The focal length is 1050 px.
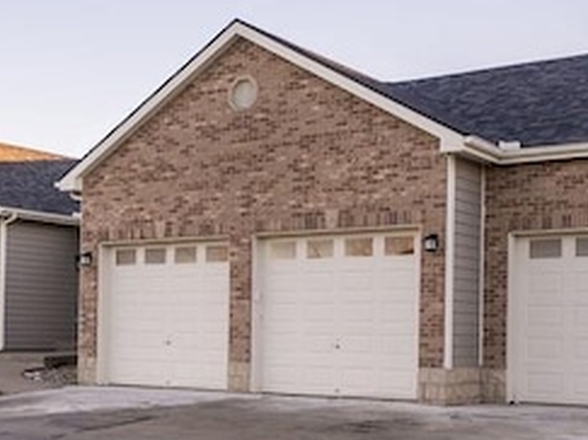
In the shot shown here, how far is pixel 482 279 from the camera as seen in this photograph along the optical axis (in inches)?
639

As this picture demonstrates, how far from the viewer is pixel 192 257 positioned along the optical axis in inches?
707

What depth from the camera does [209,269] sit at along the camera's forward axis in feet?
58.2

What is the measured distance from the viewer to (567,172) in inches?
626

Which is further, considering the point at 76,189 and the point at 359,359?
the point at 76,189

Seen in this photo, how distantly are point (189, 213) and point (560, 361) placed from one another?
20.8 ft

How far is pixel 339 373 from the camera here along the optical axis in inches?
643

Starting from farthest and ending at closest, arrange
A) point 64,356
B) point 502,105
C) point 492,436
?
point 64,356, point 502,105, point 492,436

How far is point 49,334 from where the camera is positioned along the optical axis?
2508 centimetres

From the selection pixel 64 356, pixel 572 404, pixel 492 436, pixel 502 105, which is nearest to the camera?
pixel 492 436

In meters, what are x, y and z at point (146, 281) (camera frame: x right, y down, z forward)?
(-2.61, 1.09, 18.37)

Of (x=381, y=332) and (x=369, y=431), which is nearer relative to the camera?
(x=369, y=431)

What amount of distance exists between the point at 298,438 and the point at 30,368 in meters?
11.2

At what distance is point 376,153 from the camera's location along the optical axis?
53.0 feet

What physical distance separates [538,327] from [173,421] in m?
5.89

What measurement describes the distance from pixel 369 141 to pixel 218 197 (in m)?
2.75

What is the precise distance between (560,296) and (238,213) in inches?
201

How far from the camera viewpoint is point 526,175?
16.2 metres

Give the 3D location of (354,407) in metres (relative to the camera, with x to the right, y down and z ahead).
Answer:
(0.86, 2.68, 14.98)

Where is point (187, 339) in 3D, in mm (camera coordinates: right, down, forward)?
(-1822, 2047, 17792)

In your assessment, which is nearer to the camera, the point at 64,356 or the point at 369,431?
the point at 369,431

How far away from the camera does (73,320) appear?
85.0 ft

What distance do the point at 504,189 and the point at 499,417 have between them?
381 centimetres
